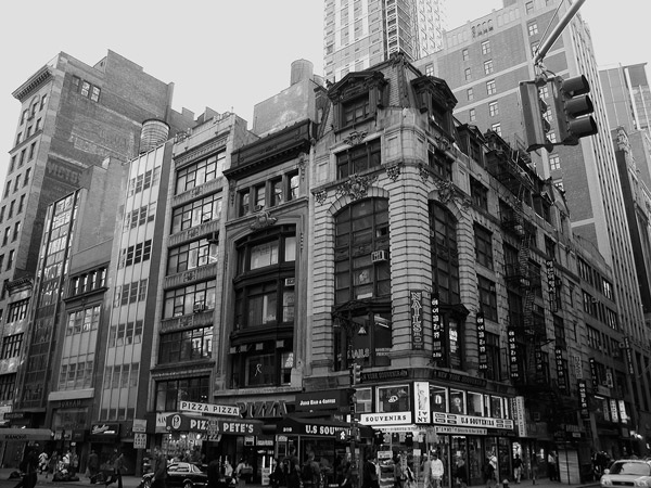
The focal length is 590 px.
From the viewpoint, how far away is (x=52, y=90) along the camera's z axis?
2894 inches

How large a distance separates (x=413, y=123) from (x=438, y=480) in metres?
20.9

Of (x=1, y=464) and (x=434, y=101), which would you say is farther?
(x=1, y=464)

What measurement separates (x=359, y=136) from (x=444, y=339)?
14.1 m

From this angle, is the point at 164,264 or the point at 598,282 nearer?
the point at 164,264

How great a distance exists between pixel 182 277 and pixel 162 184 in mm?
9625

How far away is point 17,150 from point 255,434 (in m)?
62.5

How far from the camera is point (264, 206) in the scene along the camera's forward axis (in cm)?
4297

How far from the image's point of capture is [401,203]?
34.9 metres

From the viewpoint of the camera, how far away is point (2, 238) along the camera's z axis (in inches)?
2840

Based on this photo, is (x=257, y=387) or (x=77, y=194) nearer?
(x=257, y=387)

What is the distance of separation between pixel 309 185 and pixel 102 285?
24524 millimetres

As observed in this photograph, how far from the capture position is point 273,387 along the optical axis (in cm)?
3741

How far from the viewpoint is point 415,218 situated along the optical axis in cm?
3459

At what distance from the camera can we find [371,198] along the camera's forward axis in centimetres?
3716

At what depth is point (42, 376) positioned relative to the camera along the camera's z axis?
55.7 metres

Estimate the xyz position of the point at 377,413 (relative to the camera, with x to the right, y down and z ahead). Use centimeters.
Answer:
(282, 930, 3206)

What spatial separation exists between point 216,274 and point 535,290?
26345 mm

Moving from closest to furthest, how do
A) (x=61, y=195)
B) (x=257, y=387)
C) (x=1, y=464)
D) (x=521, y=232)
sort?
(x=257, y=387), (x=521, y=232), (x=1, y=464), (x=61, y=195)

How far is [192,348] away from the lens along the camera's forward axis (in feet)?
145

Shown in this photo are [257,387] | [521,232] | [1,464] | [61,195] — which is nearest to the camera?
[257,387]

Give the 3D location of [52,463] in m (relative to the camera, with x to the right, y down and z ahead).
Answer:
(-20.30, 16.35, 43.56)

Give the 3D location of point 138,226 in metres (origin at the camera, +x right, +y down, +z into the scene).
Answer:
(-16.64, -1.59, 52.06)
